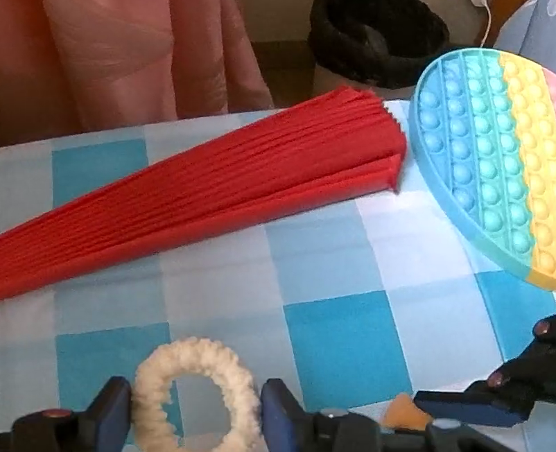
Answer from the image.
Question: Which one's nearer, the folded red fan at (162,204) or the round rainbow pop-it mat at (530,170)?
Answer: Of the folded red fan at (162,204) and the round rainbow pop-it mat at (530,170), nearest the camera position is the folded red fan.

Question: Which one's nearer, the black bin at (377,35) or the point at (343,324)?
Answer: Of the black bin at (377,35) and the point at (343,324), nearest the camera position is the point at (343,324).

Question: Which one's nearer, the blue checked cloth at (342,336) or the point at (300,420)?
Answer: Of the blue checked cloth at (342,336) and the point at (300,420), nearest the camera position is the point at (300,420).

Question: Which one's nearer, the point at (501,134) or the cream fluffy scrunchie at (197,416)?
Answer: Of the point at (501,134) and the cream fluffy scrunchie at (197,416), nearest the camera position is the cream fluffy scrunchie at (197,416).

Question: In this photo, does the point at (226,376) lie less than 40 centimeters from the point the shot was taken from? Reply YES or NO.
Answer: YES

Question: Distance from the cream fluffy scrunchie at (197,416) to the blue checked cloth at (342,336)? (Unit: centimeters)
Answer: The Euclidean distance from the blue checked cloth at (342,336) to the cream fluffy scrunchie at (197,416) measures 8.1 centimeters.

